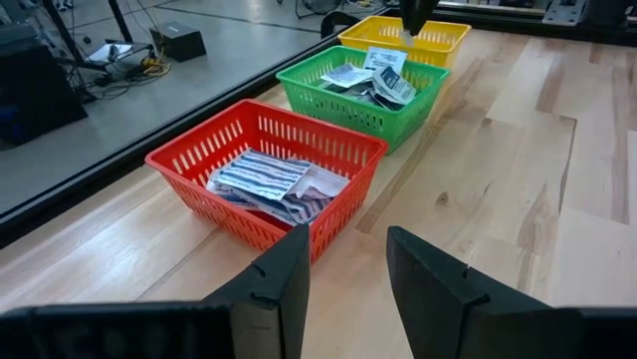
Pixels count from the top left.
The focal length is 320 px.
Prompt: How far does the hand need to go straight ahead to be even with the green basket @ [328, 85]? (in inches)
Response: 10.0 in.

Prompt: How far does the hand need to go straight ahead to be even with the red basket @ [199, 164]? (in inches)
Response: 6.7 in.

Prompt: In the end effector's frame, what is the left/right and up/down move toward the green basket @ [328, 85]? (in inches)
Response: Left: 0.1 in; up: 1.4 in.

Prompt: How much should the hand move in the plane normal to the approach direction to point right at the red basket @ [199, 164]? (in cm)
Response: Left: 11.6 cm; down: 2.5 cm.

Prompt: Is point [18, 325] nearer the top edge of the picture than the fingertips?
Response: No.

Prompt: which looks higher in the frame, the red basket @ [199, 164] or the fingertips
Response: The red basket @ [199, 164].

